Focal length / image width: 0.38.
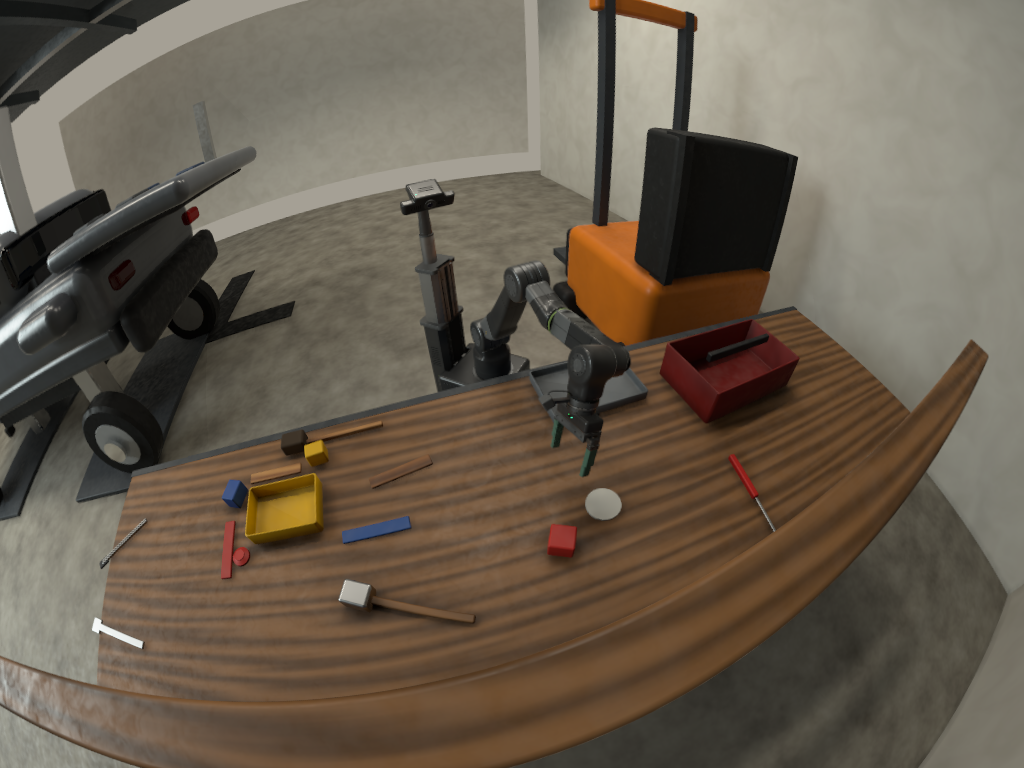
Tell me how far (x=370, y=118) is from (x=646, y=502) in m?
10.990

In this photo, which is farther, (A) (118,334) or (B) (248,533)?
(A) (118,334)

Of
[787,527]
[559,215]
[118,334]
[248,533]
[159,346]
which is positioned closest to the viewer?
[787,527]

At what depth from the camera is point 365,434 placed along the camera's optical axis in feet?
3.621

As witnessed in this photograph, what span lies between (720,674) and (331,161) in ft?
38.621

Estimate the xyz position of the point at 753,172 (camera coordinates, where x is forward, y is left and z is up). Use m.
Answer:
(1.713, -1.394, 1.221)

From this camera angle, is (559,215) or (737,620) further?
(559,215)

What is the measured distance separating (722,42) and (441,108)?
836.2 cm

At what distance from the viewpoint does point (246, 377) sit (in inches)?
111.30

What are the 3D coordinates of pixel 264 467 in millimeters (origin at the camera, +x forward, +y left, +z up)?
(1006, 757, -255)

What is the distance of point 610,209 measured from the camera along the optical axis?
550.3cm

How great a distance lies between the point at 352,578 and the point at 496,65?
11670mm

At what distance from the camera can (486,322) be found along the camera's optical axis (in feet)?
4.239

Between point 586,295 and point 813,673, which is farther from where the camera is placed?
point 586,295

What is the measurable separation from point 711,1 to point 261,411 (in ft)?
18.480

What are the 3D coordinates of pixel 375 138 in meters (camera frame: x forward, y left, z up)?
(8.507, 3.637, 6.541)

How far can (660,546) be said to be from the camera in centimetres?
81.4

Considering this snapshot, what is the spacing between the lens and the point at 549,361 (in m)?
2.819

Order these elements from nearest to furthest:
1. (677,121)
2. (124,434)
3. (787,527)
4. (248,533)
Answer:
(787,527), (248,533), (124,434), (677,121)

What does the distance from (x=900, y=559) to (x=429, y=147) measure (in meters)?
11.844

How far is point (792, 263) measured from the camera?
2.790 metres

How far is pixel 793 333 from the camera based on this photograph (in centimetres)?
143.5

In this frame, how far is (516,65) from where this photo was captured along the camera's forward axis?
26.962ft
